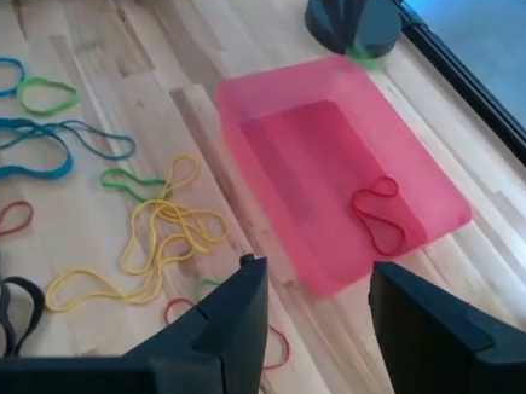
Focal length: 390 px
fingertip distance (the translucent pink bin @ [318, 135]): 0.400 meters
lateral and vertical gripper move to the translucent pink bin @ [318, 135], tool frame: right by 0.028 meters, down by 0.038 meters
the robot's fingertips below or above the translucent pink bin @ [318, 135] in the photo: below
